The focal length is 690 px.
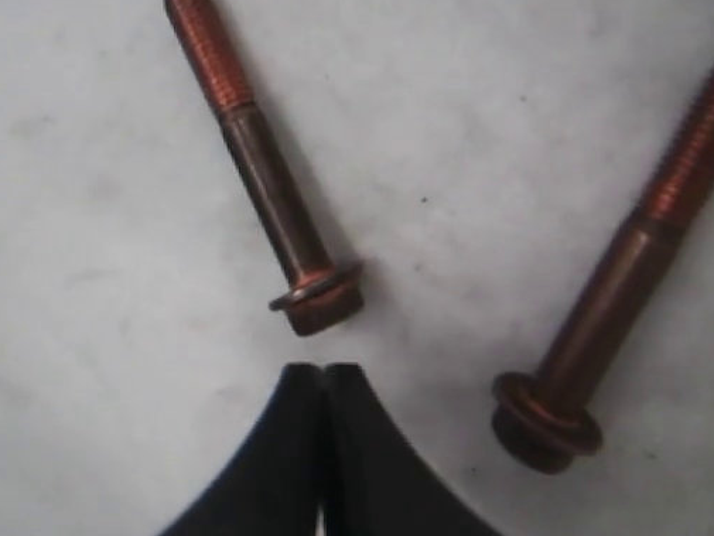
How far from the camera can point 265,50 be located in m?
0.140

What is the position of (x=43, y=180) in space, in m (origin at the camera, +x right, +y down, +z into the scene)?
(-0.080, -0.022, 0.172)

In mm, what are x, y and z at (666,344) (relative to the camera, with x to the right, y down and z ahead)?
(55, 13, 128)

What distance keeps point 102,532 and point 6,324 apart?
0.064 metres

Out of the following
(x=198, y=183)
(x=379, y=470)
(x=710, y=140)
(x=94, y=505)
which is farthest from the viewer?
(x=94, y=505)

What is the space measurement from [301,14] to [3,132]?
9.0 cm

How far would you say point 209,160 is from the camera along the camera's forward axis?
0.152 metres

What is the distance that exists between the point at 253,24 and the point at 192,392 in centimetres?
9.0

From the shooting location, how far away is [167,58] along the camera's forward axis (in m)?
0.149

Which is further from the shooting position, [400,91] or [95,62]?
[95,62]

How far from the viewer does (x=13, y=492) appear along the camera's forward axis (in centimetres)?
20.8

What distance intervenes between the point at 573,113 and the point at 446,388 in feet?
0.200

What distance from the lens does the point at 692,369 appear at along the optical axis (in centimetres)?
12.8

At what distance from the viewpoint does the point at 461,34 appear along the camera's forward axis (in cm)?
12.5

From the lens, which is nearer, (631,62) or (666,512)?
(631,62)

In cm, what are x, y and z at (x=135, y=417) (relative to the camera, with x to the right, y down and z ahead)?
(-5.8, 3.9, 18.2)

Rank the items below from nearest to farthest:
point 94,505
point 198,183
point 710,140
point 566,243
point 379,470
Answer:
point 379,470 → point 710,140 → point 566,243 → point 198,183 → point 94,505

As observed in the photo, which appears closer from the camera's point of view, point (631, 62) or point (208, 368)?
point (631, 62)

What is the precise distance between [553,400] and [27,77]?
141 millimetres

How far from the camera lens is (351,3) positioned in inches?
5.14

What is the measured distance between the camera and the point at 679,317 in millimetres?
126

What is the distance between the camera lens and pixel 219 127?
5.51 inches

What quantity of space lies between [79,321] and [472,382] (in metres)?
0.103
